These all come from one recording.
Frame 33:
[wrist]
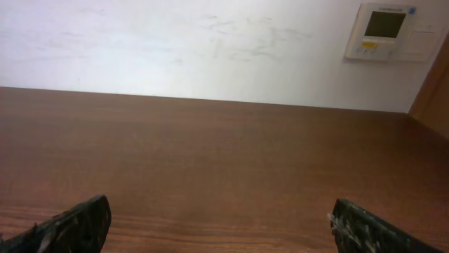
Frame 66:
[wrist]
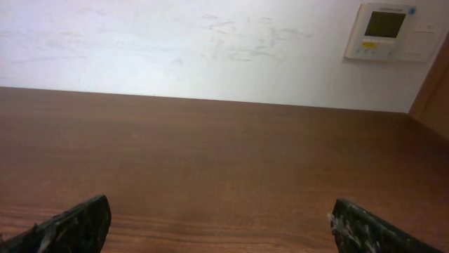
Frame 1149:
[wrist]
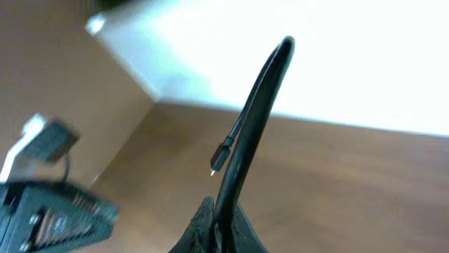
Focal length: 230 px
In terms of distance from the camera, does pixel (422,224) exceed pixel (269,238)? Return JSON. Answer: {"value": false}
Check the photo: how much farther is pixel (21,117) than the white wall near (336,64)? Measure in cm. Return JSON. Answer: {"value_cm": 26.6}
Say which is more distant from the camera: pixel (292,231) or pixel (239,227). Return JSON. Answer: {"value": "pixel (292,231)"}
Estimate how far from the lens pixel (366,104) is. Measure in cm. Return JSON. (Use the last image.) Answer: {"value_cm": 48.1}
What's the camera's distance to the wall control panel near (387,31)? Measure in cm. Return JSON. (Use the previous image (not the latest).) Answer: {"value_cm": 54.1}
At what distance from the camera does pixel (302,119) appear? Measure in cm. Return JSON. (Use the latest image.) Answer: {"value_cm": 62.8}
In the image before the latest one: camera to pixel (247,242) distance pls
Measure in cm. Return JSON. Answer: {"value_cm": 26.9}
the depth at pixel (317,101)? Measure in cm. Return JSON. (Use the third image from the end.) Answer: {"value_cm": 64.0}
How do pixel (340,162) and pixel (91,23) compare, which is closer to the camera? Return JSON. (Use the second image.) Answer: {"value": "pixel (340,162)"}
